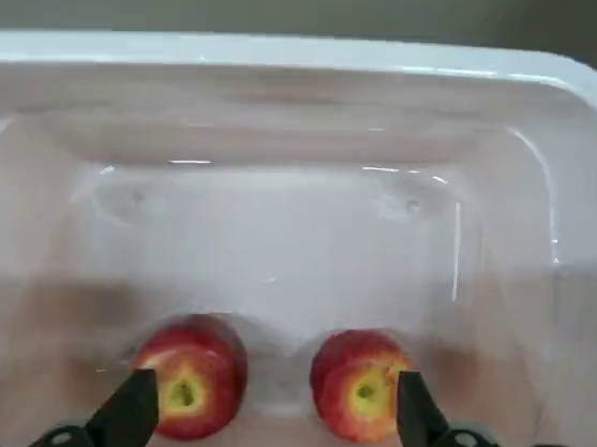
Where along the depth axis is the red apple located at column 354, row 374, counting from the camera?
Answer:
24.6 centimeters, roughly.
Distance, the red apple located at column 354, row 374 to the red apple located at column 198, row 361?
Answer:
Straight line: 9.3 centimeters.
